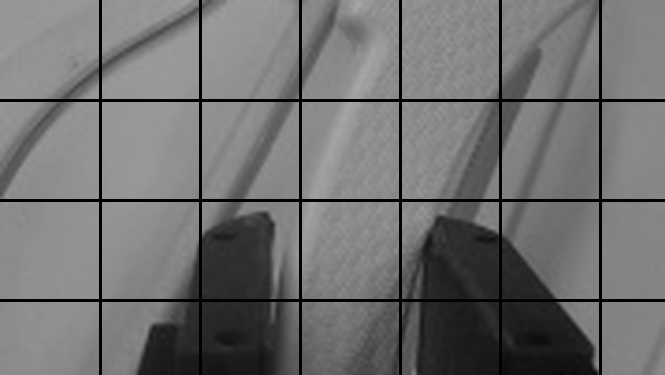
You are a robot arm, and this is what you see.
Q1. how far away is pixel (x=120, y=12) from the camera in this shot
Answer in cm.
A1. 20.3 centimetres

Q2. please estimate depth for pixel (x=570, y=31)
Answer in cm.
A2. 20.1 centimetres

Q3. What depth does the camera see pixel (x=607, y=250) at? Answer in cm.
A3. 17.8 centimetres

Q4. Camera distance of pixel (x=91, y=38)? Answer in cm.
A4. 19.9 centimetres

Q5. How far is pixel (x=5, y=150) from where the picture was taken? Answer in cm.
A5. 18.6 centimetres

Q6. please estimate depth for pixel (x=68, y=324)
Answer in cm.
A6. 16.9 centimetres

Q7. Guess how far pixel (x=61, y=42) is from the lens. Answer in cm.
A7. 19.9 centimetres

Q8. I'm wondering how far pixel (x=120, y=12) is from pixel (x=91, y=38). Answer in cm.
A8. 1.0 centimetres

